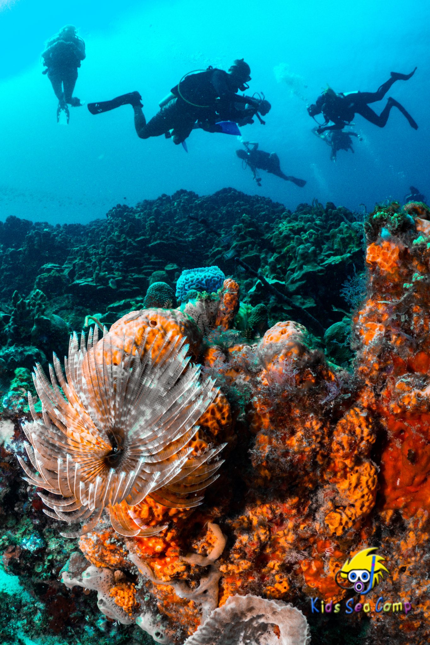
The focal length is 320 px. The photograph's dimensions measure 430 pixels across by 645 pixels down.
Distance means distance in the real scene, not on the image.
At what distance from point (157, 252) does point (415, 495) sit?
1069 cm

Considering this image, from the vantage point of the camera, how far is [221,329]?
12.0 ft

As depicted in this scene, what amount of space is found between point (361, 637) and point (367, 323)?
2.42 meters

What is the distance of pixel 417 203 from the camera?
2.30 metres

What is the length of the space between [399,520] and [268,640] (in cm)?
124

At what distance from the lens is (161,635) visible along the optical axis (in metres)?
2.55

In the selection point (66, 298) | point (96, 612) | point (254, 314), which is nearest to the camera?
point (96, 612)

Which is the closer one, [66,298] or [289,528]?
[289,528]

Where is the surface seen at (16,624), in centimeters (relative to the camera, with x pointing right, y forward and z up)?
(-189, 308, -288)

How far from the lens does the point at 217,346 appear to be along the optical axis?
2.99m

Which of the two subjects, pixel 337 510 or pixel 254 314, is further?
pixel 254 314

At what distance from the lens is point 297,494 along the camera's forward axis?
7.53 ft

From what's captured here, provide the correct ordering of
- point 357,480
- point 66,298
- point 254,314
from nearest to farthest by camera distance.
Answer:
1. point 357,480
2. point 254,314
3. point 66,298

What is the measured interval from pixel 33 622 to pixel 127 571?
1.23 metres

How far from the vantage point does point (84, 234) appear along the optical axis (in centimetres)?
2112

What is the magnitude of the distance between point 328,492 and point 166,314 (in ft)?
5.83

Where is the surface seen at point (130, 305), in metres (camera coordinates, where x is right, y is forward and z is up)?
(-2.32, 8.88, 0.46)

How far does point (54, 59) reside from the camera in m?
22.8

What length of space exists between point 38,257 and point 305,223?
12581 mm

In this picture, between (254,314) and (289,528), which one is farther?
(254,314)

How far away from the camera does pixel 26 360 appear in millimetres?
6180

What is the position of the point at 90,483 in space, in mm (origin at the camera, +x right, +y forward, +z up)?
(-619, 1605, -802)

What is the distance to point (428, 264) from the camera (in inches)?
83.5
